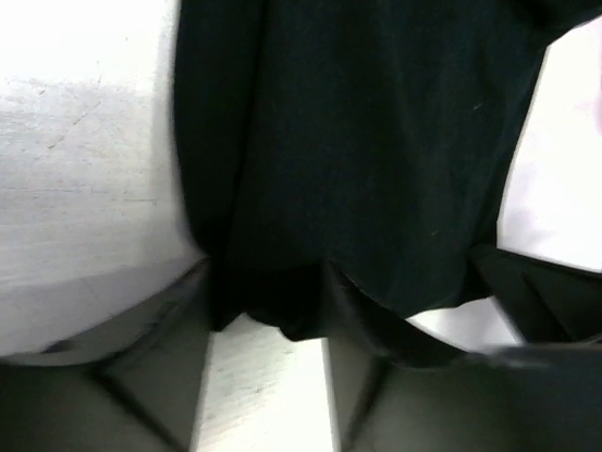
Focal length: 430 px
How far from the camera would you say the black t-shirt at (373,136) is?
183 mm.
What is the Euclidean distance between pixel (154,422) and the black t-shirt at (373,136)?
142 mm.
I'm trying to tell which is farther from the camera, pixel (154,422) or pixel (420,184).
Pixel (420,184).
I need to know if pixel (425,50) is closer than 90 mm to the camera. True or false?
False.
